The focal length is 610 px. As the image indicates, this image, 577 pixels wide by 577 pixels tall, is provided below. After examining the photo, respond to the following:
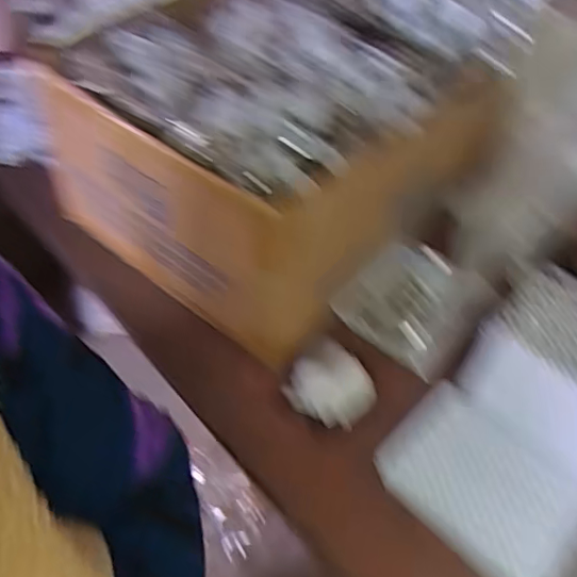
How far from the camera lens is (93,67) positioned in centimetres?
48.0

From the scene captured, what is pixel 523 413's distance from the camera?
447mm

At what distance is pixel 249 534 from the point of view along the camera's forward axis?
1.09 metres

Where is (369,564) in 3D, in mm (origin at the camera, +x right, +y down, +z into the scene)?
(55, 186, 411)

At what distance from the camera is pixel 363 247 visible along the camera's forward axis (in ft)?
1.71

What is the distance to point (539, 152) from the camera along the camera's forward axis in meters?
0.54

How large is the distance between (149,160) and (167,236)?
0.07m

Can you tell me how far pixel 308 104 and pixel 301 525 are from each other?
12.08 inches

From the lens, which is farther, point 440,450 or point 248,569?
point 248,569

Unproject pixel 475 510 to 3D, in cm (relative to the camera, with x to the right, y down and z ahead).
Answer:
(13.0, 15.4, 42.6)

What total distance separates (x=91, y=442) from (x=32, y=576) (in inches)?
3.47

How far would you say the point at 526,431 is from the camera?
1.458ft

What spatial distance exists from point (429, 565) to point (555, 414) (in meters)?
0.14

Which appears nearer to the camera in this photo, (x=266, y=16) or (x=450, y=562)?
(x=450, y=562)

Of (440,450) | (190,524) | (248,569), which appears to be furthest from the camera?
(248,569)

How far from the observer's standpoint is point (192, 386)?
19.85 inches

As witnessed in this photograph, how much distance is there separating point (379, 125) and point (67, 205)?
307 millimetres

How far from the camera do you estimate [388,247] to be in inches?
21.87

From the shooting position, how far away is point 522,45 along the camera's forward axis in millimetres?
475

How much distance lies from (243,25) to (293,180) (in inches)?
8.34

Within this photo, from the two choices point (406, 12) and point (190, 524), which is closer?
point (190, 524)

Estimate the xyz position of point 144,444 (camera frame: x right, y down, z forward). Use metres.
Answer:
(-0.084, 0.091, 0.356)

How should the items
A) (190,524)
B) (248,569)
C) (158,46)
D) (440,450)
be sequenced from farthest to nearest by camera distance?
(248,569), (158,46), (440,450), (190,524)
